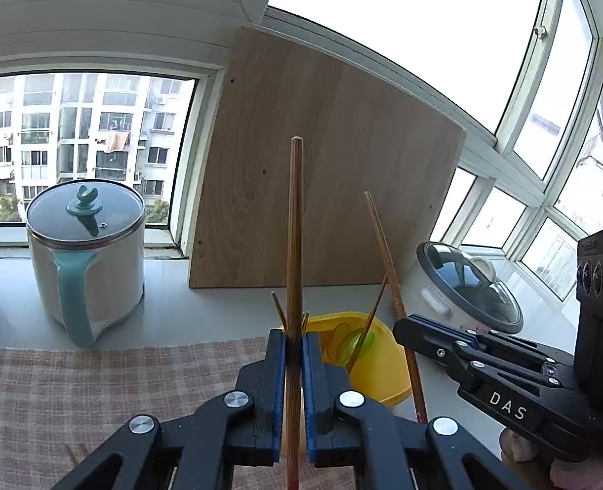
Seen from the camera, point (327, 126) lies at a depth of 45.3 cm.
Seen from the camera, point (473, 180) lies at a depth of 91.1 cm.
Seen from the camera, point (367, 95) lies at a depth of 45.7 cm.
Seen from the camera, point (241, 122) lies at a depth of 39.3 cm.
